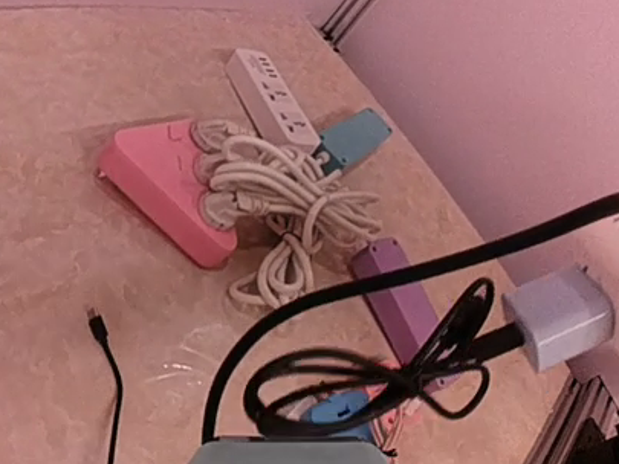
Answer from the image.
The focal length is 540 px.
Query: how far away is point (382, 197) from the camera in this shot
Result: 0.67 m.
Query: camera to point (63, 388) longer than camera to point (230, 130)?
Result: No.
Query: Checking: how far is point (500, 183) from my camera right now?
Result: 0.81 m.
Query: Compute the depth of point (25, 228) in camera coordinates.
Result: 0.36 m.
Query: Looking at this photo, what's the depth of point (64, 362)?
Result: 0.33 m.
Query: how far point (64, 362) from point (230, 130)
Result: 0.25 m.
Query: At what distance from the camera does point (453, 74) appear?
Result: 0.82 m.
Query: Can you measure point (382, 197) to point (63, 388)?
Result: 0.46 m.
